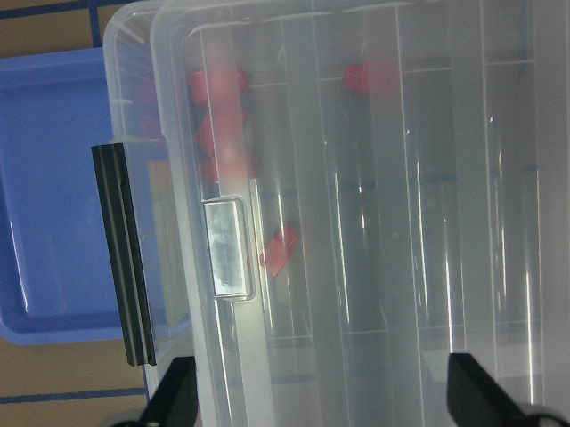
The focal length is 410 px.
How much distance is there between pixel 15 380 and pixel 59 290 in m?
0.139

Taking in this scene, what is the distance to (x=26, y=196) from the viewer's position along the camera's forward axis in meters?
0.497

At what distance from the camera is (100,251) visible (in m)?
0.502

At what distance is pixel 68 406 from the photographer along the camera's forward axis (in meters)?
0.531

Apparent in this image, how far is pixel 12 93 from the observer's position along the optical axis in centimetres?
48.1

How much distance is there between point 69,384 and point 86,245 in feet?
0.607

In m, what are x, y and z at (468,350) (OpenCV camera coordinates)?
(0.125, 0.093, 0.285)

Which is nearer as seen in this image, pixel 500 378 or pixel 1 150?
pixel 500 378

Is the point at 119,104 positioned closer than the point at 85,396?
Yes

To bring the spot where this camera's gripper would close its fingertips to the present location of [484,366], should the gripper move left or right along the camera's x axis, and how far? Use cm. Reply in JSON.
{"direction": "right", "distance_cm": 12.5}

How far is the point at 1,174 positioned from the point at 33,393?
0.282 metres

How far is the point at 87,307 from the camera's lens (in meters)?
0.512

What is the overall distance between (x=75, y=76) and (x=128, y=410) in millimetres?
416

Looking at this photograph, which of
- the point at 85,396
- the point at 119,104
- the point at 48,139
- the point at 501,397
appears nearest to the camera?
the point at 501,397

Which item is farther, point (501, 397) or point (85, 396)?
point (85, 396)

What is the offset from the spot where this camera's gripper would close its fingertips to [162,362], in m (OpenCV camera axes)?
(-0.113, 0.062, 0.173)

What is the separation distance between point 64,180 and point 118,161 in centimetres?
23.1

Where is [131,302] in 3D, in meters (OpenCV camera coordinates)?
(-0.121, 0.067, 0.320)

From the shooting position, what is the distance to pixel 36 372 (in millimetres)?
526

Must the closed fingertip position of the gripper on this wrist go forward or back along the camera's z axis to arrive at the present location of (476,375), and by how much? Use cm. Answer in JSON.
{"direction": "back", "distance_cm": 3.4}

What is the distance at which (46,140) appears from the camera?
1.599 feet

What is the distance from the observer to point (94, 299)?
510 millimetres

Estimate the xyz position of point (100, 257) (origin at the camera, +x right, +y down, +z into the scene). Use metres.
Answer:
(-0.228, 0.052, 0.503)

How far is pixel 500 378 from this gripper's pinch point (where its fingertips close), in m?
0.197

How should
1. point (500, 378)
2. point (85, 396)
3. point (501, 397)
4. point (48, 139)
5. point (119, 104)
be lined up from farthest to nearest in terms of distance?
1. point (85, 396)
2. point (48, 139)
3. point (119, 104)
4. point (500, 378)
5. point (501, 397)

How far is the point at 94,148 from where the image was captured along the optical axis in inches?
12.20

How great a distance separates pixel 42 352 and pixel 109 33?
16.41 inches
